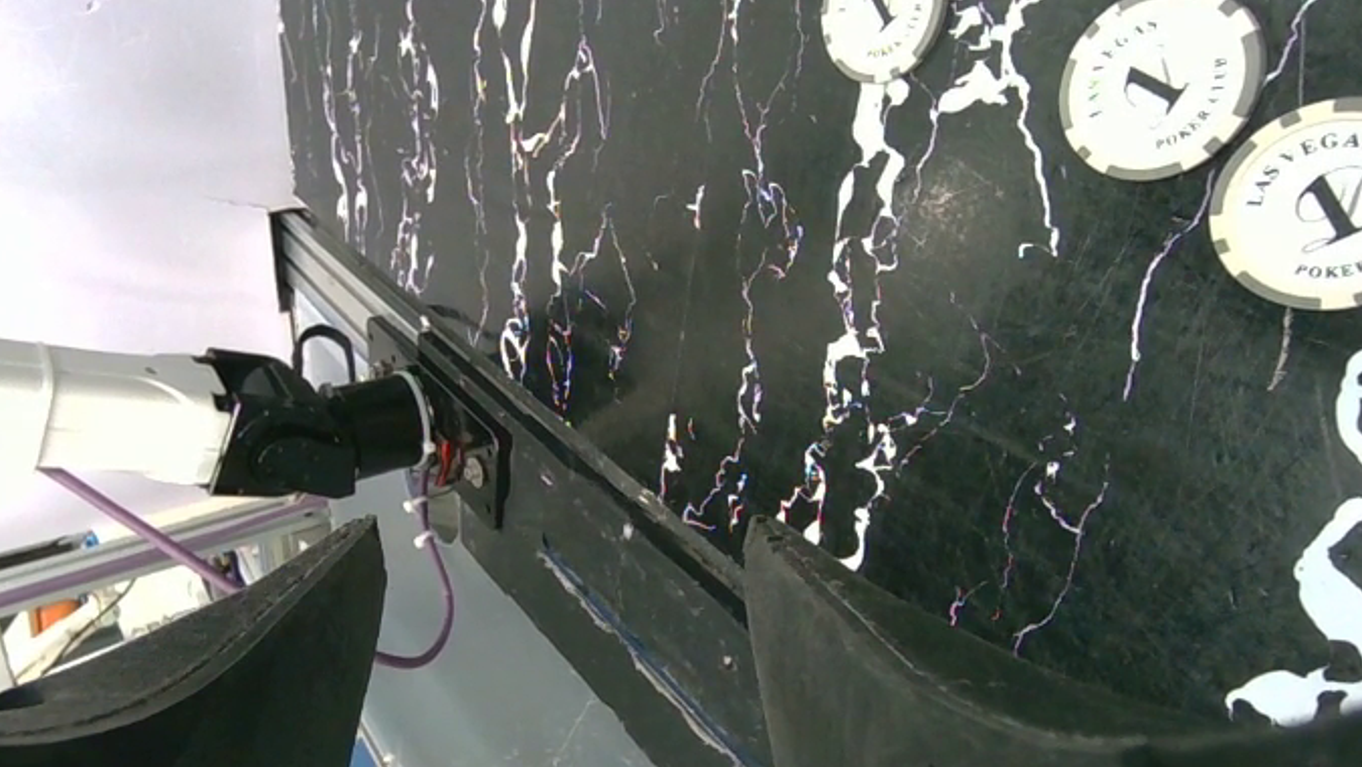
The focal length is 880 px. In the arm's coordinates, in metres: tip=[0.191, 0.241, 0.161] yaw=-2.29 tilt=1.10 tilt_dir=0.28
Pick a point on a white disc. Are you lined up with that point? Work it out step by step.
White disc: at (882, 7)
Where the gripper would land if it went straight down: (1056, 383)
Error right in the image ≈ -0.063 m
Error up in the image ≈ 0.091 m
Image right, in the arm's axes = (cos(yaw), sin(yaw)) = (cos(-2.29), sin(-2.29)) = (-0.659, -0.752)
Image up, in the arm's axes = (-sin(yaw), cos(yaw)) = (0.752, -0.659)
Move = error right × image right + error up × image up = -0.063 × (-0.659, -0.752) + 0.091 × (0.752, -0.659) = (0.110, -0.013) m
Goal = tip + move = (0.191, 0.241) + (0.110, -0.013) = (0.301, 0.228) m
Length of the move = √(0.110² + (-0.013)²) = 0.111 m
Lined up (within 0.02 m)? 0.111 ≥ 0.02, so no
